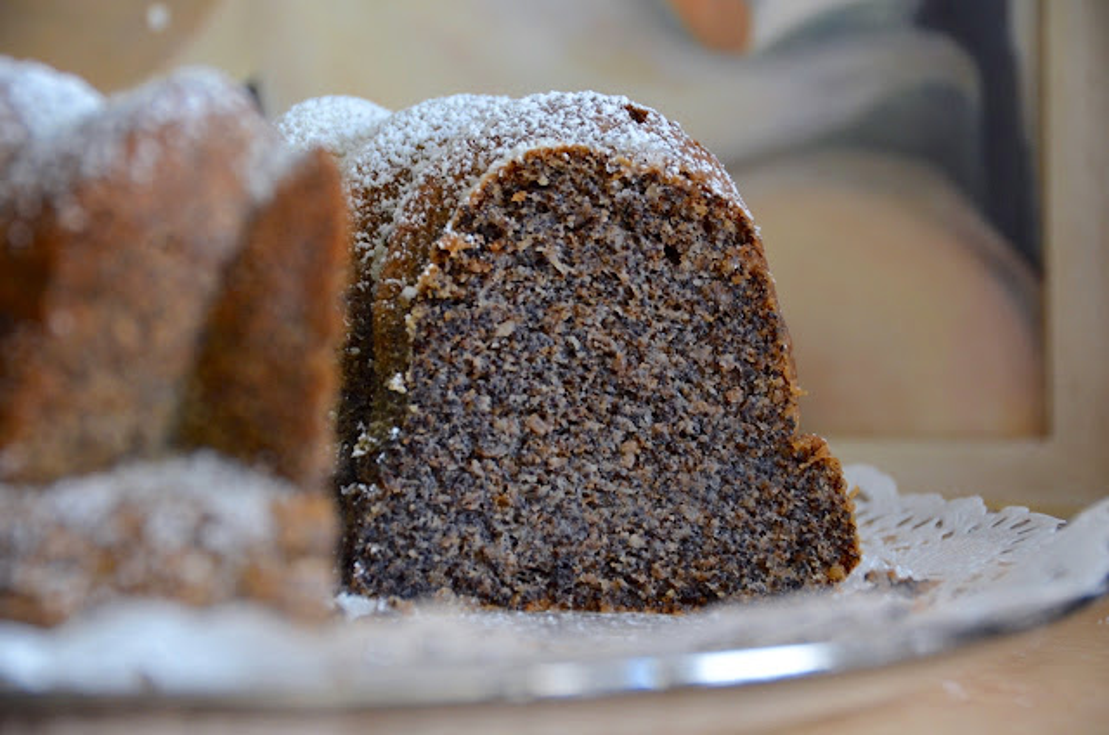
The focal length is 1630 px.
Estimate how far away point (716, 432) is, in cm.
30.1
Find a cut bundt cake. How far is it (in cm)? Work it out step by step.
Location: (570, 370)
Edges: (409, 110), (716, 598)
Size in the image = √((716 − 409)² + (598 − 110)²) = 577 px
True size ≈ 10.5 cm
Depth = focal length × true size ÷ size in the image = 1630 × 10.5 ÷ 577 = 29.7 cm
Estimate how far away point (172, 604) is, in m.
0.215
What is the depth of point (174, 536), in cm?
21.6
